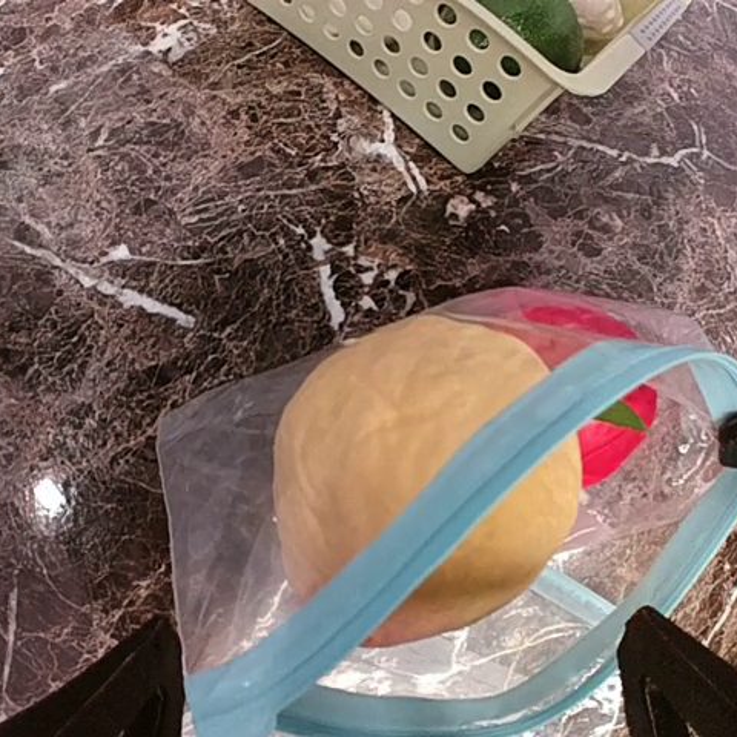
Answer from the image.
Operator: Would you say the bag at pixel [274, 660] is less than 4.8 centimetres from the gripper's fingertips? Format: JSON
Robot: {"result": true}
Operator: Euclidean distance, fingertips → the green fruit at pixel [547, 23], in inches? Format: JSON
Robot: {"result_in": 9}
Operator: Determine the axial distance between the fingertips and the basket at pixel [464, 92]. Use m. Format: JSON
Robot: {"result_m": 0.15}
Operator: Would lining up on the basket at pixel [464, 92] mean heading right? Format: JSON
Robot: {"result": true}
